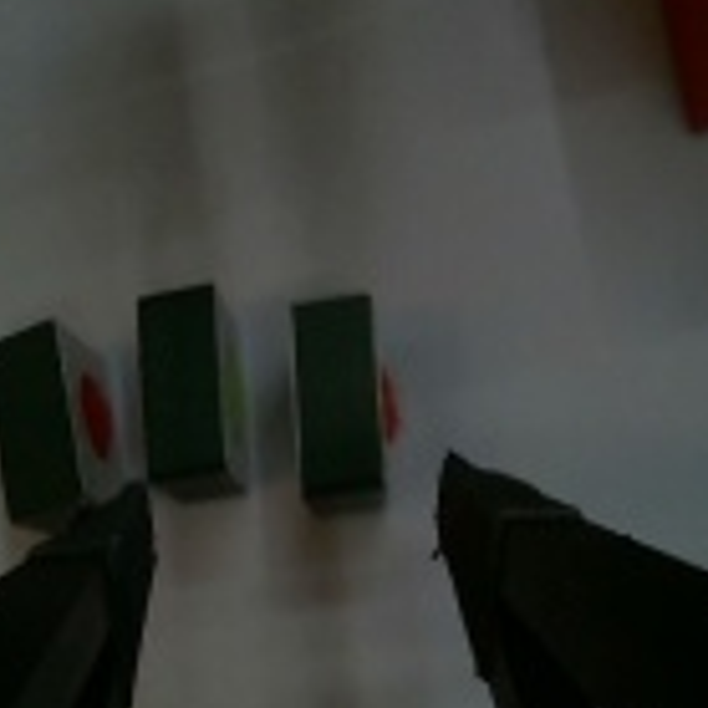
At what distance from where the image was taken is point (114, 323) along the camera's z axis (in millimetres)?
235

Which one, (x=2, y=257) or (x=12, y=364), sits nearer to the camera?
(x=12, y=364)

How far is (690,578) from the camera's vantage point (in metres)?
0.099

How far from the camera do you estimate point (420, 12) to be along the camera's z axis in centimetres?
25.1

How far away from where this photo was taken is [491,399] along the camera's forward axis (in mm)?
227

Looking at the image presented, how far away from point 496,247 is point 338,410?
7.0 centimetres

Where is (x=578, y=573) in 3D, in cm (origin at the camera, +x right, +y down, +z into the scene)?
(2.8, 2.1, 10.2)

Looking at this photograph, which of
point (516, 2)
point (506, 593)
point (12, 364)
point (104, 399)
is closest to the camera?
point (506, 593)

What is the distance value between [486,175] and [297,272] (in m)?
0.058

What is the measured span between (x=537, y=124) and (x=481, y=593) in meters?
0.141

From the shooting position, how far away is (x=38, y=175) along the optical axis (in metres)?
0.245

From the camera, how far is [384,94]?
24.6cm

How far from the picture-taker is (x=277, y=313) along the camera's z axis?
234 millimetres

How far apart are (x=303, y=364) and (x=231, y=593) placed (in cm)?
5.8

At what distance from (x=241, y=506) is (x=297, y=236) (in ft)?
0.203

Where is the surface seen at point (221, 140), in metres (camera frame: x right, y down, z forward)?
(-0.041, -0.049, 0.245)

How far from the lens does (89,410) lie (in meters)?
0.206

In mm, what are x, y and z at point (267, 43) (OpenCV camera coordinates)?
(-27, -72, 251)

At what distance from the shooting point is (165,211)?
0.791 feet

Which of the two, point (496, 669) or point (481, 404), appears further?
point (481, 404)

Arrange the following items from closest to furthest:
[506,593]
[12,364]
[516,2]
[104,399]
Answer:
[506,593], [12,364], [104,399], [516,2]

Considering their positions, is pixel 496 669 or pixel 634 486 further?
pixel 634 486

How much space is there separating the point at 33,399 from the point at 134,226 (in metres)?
0.062
